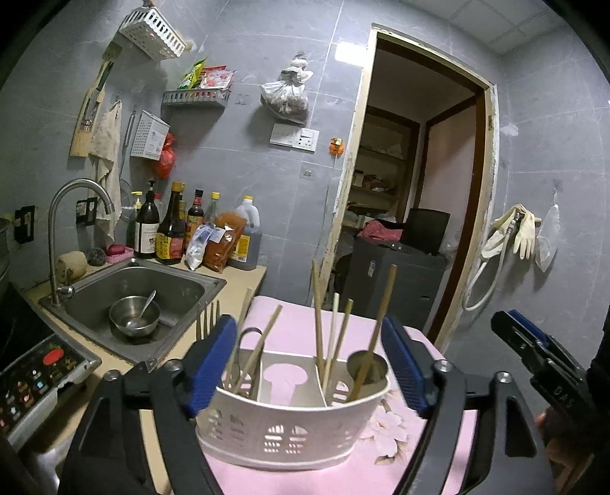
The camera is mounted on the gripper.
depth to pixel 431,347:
0.513 metres
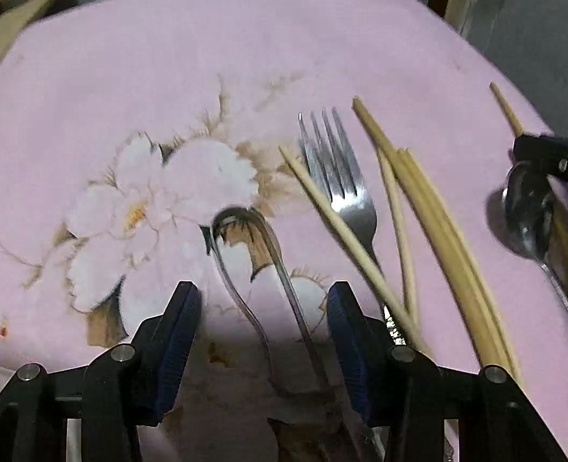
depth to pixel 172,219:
0.141 metres
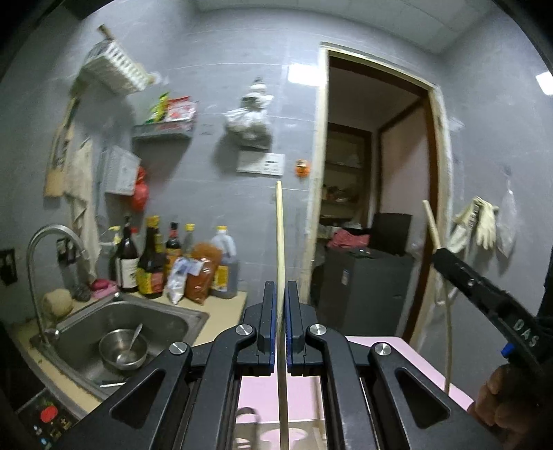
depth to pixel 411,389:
0.046 metres
